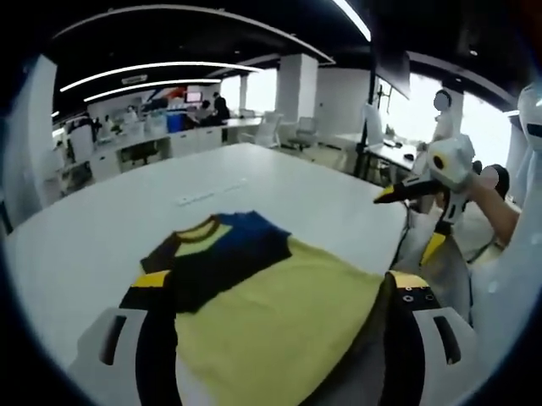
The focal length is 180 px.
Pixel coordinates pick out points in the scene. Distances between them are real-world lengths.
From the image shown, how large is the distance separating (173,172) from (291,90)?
4116mm

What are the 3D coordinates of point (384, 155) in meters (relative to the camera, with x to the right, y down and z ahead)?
(0.542, -0.218, 0.776)

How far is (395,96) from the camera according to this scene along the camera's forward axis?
3096 millimetres

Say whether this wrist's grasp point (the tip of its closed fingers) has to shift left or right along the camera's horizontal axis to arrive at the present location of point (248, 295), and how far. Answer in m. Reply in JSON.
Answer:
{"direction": "left", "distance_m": 0.049}

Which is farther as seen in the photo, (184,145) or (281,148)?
(281,148)

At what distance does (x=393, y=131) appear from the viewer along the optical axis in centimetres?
271.9

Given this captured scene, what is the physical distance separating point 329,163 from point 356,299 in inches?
140.46

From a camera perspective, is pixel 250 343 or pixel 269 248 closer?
pixel 250 343

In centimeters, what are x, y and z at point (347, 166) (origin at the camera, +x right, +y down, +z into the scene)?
(95.1, -43.6, 229.9)

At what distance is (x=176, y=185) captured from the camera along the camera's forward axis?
25.16 inches

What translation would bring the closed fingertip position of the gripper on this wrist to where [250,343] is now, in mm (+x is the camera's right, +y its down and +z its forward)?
(-39, 166, 74)

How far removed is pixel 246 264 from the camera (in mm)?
342

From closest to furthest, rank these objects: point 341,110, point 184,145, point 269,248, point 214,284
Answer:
point 214,284, point 269,248, point 184,145, point 341,110

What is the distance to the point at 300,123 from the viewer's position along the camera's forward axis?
3.72 metres

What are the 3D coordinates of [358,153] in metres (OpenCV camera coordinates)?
(0.478, -0.264, 0.967)

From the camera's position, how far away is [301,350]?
7.55 inches

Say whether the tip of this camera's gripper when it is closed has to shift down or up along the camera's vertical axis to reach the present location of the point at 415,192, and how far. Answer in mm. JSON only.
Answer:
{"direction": "up", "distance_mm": 60}

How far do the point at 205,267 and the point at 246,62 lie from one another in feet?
20.36

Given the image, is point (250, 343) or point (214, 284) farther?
point (214, 284)

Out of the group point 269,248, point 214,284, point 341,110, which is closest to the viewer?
point 214,284

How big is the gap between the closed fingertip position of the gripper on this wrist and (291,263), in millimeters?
250

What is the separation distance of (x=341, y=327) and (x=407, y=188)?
0.865 feet

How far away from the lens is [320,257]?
37.3 cm

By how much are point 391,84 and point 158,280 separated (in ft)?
3.37

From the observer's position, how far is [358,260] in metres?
0.37

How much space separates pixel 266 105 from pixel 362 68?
10.650 feet

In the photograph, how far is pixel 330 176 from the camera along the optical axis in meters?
0.82
